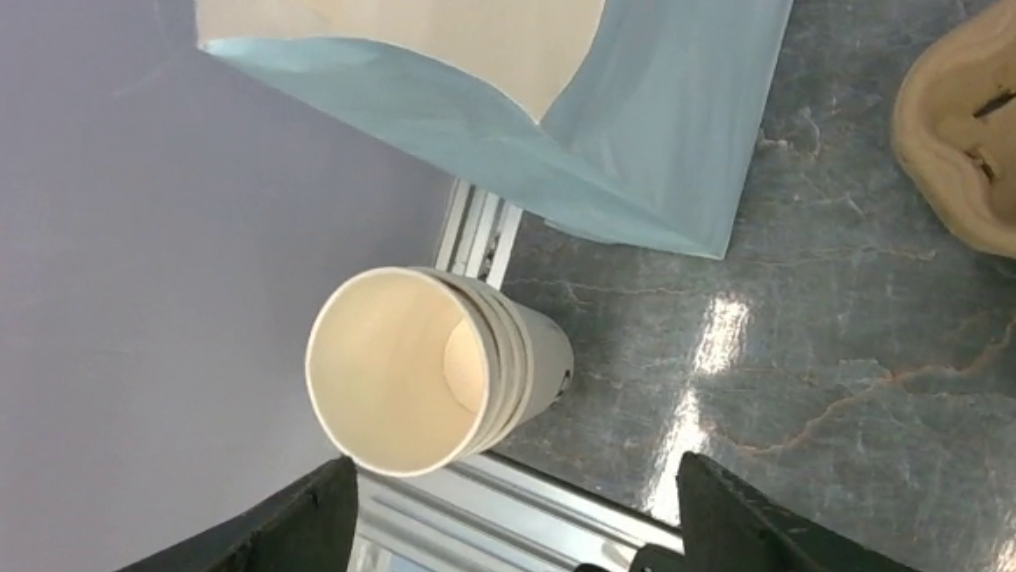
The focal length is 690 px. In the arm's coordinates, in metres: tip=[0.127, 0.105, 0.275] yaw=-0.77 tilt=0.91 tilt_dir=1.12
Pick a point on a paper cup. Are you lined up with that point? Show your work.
Paper cup: pixel (402, 353)
Spot straight below the gripper: (695, 394)
Offset right in the image ~ -0.133 m
Offset up in the image ~ 0.025 m
Image right, in the arm's axes = (cos(yaw), sin(yaw)) = (cos(-0.77), sin(-0.77)) = (0.718, -0.696)
Image up, in the arm's axes = (-sin(yaw), cos(yaw)) = (0.696, 0.718)
Move = offset right * image right + offset up * image up = -0.133 * (0.718, -0.696) + 0.025 * (0.696, 0.718) = (-0.078, 0.111) m
New position = tip + move = (0.127, 0.105) + (-0.078, 0.111) = (0.049, 0.216) m
Length of the move = sqrt((-0.078)**2 + 0.111**2) = 0.136 m
Lined up (within 0.02 m)? 0.136 >= 0.02, so no
